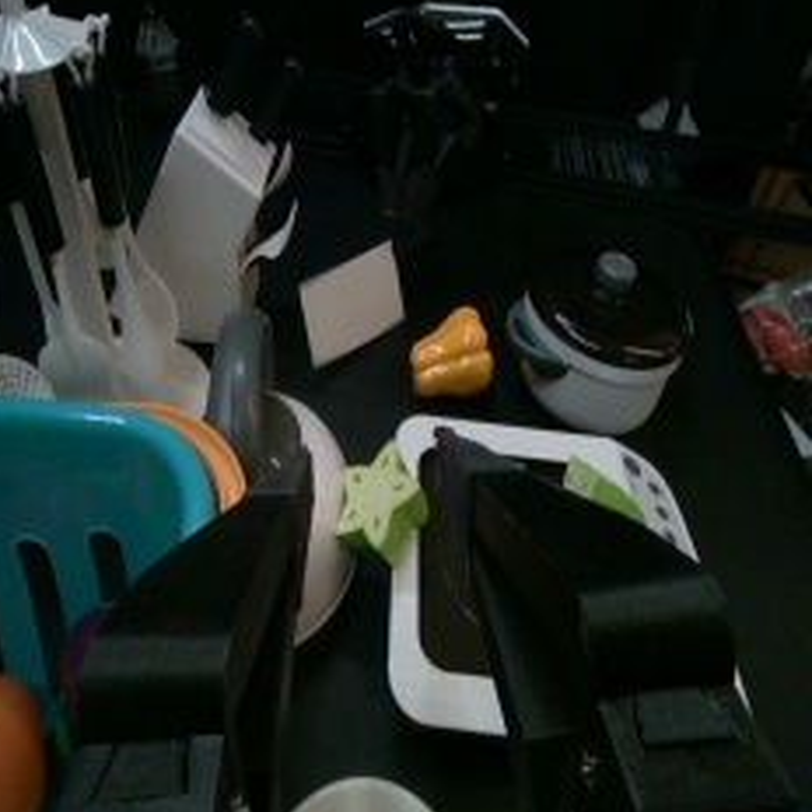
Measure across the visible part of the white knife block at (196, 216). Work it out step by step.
Physical size ~ 9.0 cm
Endpoints: (143, 210), (255, 223)
Size in pixels = sqrt((255 - 143)**2 + (223 - 210)**2) = 113 px
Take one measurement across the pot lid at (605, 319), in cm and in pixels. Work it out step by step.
Physical size ~ 8.0 cm
Endpoints: (582, 356), (638, 267)
Size in pixels = sqrt((638 - 582)**2 + (356 - 267)**2) = 105 px
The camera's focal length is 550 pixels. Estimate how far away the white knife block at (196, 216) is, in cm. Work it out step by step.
Depth = focal length * physical size / size in pixels = 550 * 9.0 / 113 = 43.8 cm
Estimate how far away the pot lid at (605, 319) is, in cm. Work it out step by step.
Depth = focal length * physical size / size in pixels = 550 * 8.0 / 105 = 41.9 cm
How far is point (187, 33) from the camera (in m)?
1.06
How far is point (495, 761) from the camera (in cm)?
30.0
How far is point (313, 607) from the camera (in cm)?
31.4
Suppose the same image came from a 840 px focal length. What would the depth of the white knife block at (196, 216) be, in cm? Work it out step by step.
Depth = focal length * physical size / size in pixels = 840 * 9.0 / 113 = 66.9 cm
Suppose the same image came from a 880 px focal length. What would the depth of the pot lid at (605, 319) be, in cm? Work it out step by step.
Depth = focal length * physical size / size in pixels = 880 * 8.0 / 105 = 67.0 cm
